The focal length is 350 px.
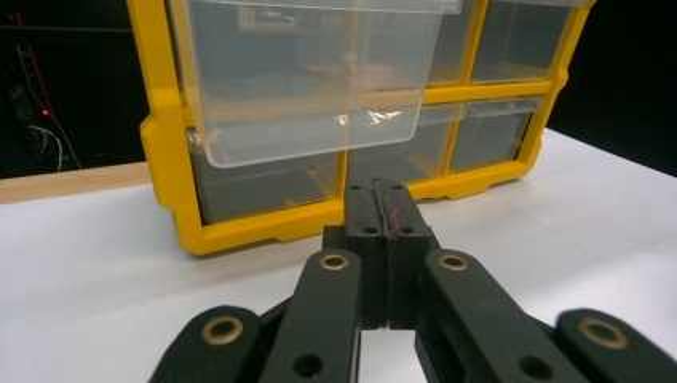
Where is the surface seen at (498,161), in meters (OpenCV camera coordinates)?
(0.189, -0.035, 0.409)

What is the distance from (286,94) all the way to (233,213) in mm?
139

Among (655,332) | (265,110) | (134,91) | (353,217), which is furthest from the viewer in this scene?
(134,91)

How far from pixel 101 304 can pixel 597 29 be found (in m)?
1.48

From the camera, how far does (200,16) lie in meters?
0.14

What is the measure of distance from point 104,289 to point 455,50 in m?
0.33

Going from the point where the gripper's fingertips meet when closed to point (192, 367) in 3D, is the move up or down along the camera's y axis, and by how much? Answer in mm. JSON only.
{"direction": "down", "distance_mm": 18}

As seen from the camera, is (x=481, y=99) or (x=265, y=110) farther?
(x=481, y=99)

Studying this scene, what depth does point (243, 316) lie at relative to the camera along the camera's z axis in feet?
0.20

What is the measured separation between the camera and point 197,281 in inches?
9.99

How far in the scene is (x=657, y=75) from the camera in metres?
1.01

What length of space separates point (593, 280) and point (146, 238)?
375 mm

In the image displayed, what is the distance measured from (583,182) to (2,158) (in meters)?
1.66

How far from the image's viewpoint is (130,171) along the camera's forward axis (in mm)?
416

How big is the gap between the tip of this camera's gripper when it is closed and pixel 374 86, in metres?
0.10

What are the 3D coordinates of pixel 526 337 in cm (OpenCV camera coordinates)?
(2.9, 2.2, 5.3)

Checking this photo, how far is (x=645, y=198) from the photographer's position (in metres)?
0.42

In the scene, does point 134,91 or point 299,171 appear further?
point 134,91

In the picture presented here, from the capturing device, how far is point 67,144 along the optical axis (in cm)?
154.5

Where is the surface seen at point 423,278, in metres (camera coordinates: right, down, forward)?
(0.018, 0.019, 0.075)

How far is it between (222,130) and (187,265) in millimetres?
150

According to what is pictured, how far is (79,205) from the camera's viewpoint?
0.33 meters

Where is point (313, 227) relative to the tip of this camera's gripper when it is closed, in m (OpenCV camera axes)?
(-0.032, 0.024, 0.191)

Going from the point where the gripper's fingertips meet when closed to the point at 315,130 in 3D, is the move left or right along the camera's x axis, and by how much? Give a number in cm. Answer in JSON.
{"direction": "left", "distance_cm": 2.2}

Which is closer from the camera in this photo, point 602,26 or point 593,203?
point 593,203

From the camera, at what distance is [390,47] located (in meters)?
0.18

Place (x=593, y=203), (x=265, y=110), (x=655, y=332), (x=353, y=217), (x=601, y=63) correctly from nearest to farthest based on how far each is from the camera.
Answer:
(x=353, y=217)
(x=265, y=110)
(x=655, y=332)
(x=593, y=203)
(x=601, y=63)
